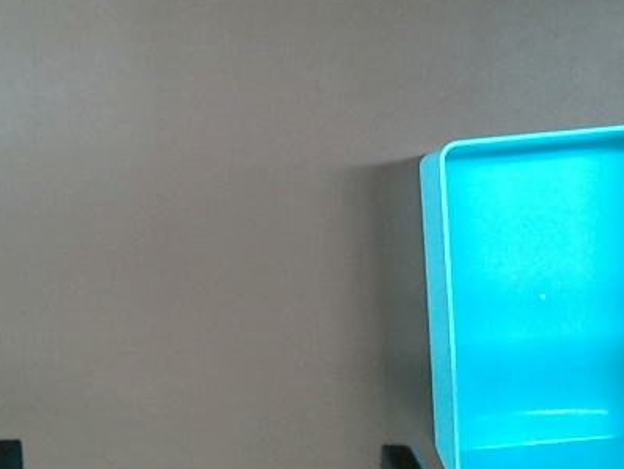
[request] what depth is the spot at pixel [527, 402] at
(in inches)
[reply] It's roughly 24.9 inches from the lens.
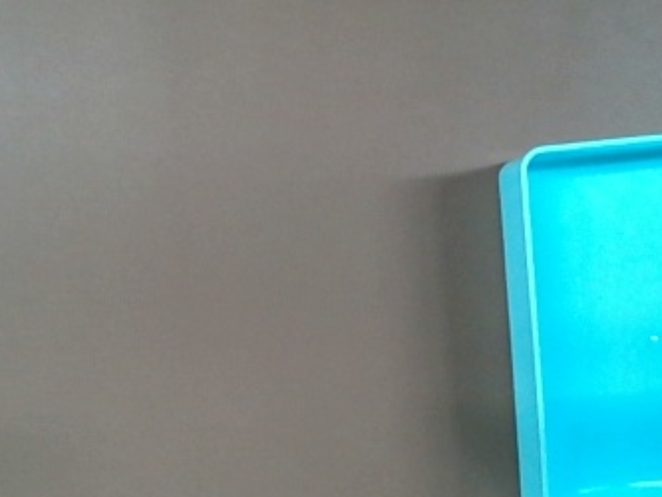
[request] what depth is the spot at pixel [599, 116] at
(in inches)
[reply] It's roughly 23.3 inches from the lens.
